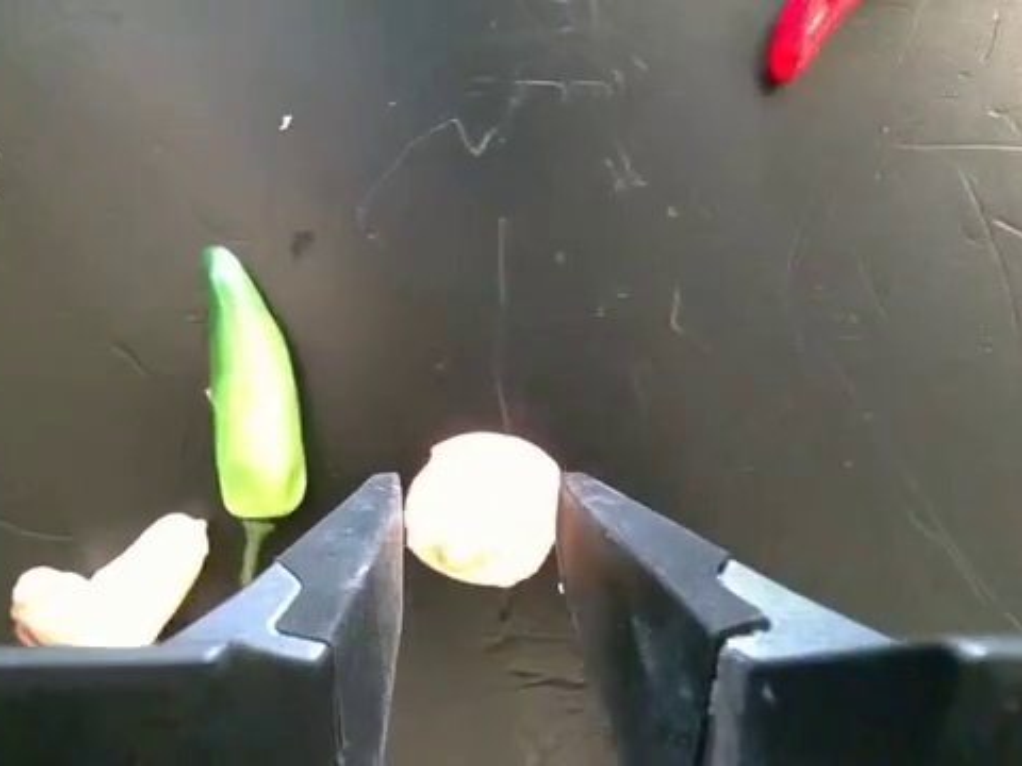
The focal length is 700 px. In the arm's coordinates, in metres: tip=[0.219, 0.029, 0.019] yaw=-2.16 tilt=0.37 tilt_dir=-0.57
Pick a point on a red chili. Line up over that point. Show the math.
Red chili: pixel (803, 35)
Spot straight below the gripper: (485, 492)
Offset right in the image ≈ 0.064 m
Offset up in the image ≈ 0.090 m
Image right, in the arm's axes = (cos(yaw), sin(yaw)) = (cos(-2.16), sin(-2.16)) = (-0.556, -0.831)
Image up, in the arm's axes = (-sin(yaw), cos(yaw)) = (0.831, -0.556)
Move = offset right × image right + offset up × image up = 0.064 × (-0.556, -0.831) + 0.090 × (0.831, -0.556) = (0.039, -0.103) m
Goal = tip + move = (0.219, 0.029) + (0.039, -0.103) = (0.258, -0.074) m
Distance to move = √(0.039² + (-0.103)²) = 0.110 m
Lined up already (within 0.02 m)? 0.110 ≥ 0.02, so no
